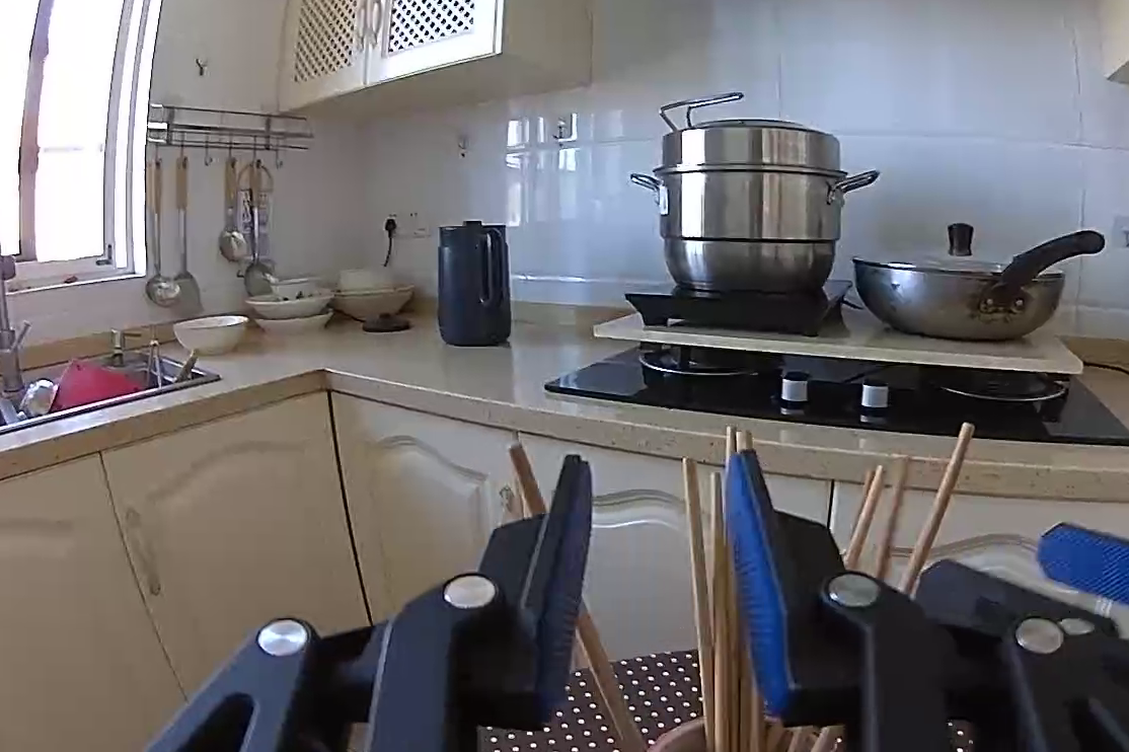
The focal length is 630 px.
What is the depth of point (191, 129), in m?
1.11
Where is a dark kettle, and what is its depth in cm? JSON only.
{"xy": [476, 307], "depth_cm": 113.8}
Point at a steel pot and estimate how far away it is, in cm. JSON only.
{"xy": [961, 298], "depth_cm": 69.9}
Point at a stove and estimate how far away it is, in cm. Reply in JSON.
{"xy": [792, 389], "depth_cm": 74.7}
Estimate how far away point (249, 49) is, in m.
1.23
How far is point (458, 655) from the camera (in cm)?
6.8
